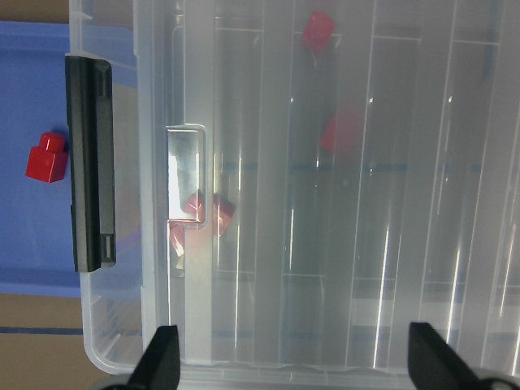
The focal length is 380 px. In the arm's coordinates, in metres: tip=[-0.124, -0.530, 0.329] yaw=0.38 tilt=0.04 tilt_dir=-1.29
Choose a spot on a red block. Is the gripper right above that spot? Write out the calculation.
Red block: at (47, 158)
Where the gripper would land: (274, 203)
Gap right in the image ≈ -0.274 m
Gap up in the image ≈ 0.065 m
Image right, in the arm's axes = (cos(yaw), sin(yaw)) = (cos(0.38), sin(0.38)) = (0.929, 0.371)
Image up, in the arm's axes = (-sin(yaw), cos(yaw)) = (-0.371, 0.929)
Move = gap right * image right + gap up * image up = -0.274 * (0.929, 0.371) + 0.065 * (-0.371, 0.929) = (-0.279, -0.041) m
Goal = tip + move = (-0.124, -0.530) + (-0.279, -0.041) = (-0.403, -0.571) m
Length of the move = sqrt((-0.279)^2 + (-0.041)^2) = 0.282 m
Lined up (within 0.02 m)? 0.282 >= 0.02, so no
